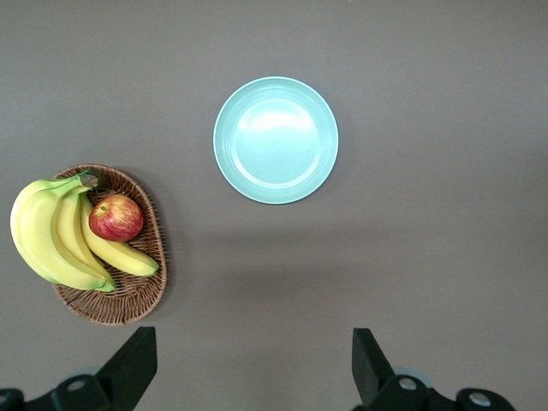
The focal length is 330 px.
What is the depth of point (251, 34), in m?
0.524
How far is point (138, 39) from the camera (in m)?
0.530
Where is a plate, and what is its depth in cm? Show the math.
Position in the image: (276, 133)
Edge pixels: (275, 76), (275, 203)
Size in the image = 203 - 76 = 127 px
Actual size ≈ 19.8 cm
Distance from the camera = focal length × actual size / size in the image = 330 × 19.8 / 127 = 51.4 cm
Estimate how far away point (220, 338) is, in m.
0.596
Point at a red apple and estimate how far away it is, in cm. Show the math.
Position in the image: (116, 218)
Edge pixels: (94, 207), (140, 230)
Size in the image = √((140 - 94)² + (230 - 207)²) = 51 px
Actual size ≈ 7.6 cm
Distance from the camera = focal length × actual size / size in the image = 330 × 7.6 / 51 = 49.2 cm
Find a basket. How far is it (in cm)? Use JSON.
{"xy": [138, 294], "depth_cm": 57.8}
